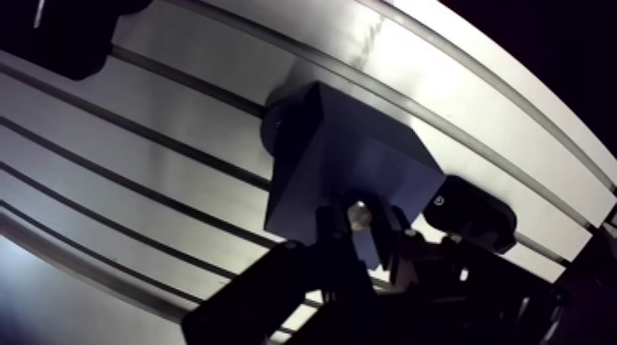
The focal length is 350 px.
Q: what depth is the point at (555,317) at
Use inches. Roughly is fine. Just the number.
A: 3
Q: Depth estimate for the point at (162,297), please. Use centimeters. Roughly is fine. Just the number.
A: 32
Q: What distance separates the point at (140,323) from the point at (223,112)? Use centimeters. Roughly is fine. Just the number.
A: 25
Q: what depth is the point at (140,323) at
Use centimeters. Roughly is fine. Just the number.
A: 33
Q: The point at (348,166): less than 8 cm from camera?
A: no
